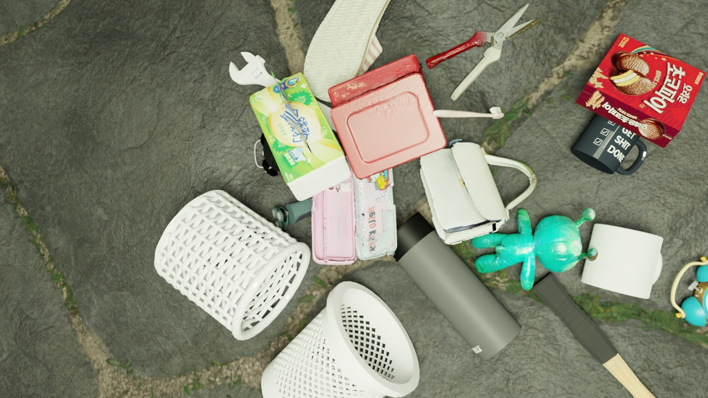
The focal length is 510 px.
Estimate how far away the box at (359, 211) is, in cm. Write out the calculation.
Edge pixels: (352, 171), (352, 263)
Real size across the line of sight ≈ 15.5 cm
Apparent size = 263 − 171 = 92 px
Depth = focal length × real size / apparent size = 510 × 15.5 / 92 = 85.9 cm
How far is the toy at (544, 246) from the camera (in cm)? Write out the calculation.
Edge pixels: (476, 269), (595, 213)
Real size across the line of sight ≈ 20.3 cm
Apparent size = √((595 − 476)² + (269 − 213)²) = 132 px
Depth = focal length × real size / apparent size = 510 × 20.3 / 132 = 78.4 cm
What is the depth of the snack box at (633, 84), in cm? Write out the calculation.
Edge pixels: (598, 66), (689, 113)
Real size across the line of sight ≈ 14.9 cm
Apparent size = √((689 − 598)² + (113 − 66)²) = 102 px
Depth = focal length × real size / apparent size = 510 × 14.9 / 102 = 74.5 cm
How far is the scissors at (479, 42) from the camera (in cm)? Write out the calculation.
Edge pixels: (527, 3), (452, 100)
Real size across the line of sight ≈ 20.7 cm
Apparent size = √((527 − 452)² + (100 − 3)²) = 123 px
Depth = focal length × real size / apparent size = 510 × 20.7 / 123 = 85.8 cm
